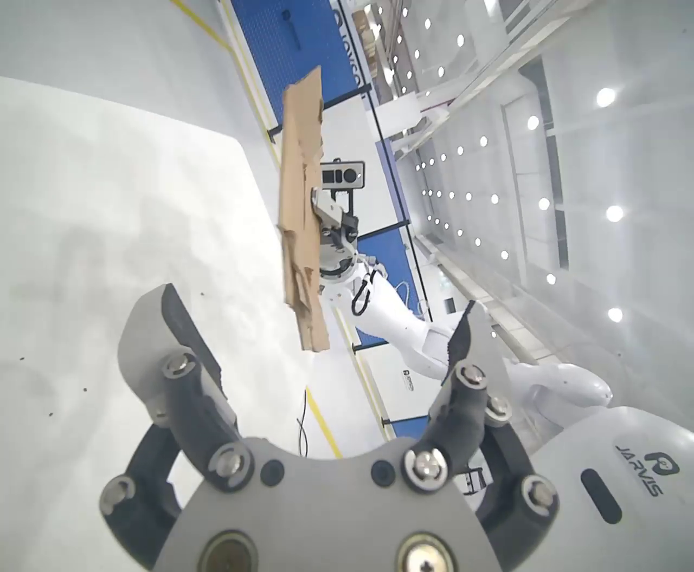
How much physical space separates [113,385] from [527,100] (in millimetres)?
5860

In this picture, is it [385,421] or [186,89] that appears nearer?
[186,89]

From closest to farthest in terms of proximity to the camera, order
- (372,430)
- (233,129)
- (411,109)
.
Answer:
1. (233,129)
2. (372,430)
3. (411,109)

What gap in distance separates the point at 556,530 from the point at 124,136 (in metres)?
0.72

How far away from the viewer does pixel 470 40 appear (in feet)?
13.53

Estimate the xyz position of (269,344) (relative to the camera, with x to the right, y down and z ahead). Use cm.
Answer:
(-12.2, 10.7, 51.2)

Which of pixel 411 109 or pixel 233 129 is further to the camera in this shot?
pixel 411 109

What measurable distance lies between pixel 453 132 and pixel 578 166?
10.454 ft

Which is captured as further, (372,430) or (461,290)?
(461,290)

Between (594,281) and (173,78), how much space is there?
18.160 ft

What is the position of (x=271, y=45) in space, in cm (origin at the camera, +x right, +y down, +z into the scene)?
(-59.9, -246.9, 246.7)

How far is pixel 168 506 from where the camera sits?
0.07 meters

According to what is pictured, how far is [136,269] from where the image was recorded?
27.8 cm

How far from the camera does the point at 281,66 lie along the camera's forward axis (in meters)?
2.53

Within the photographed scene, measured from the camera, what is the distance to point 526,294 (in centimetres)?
515.2

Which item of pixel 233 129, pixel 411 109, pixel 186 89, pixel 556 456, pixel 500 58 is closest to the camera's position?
pixel 556 456

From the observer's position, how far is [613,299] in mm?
3473

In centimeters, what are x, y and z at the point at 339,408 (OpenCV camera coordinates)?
(7.8, 112.6, 247.2)

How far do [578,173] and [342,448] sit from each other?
4.78 m

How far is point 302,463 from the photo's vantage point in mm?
59

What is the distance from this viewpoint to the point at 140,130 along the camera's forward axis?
1.074ft

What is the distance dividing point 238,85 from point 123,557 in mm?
3162

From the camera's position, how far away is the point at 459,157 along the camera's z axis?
19.595 feet
